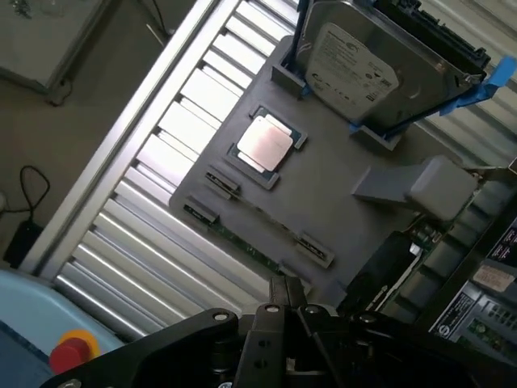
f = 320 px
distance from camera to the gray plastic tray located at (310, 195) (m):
0.312
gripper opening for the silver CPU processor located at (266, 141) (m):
0.042
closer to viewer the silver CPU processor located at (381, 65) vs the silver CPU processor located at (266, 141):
silver CPU processor located at (381, 65)
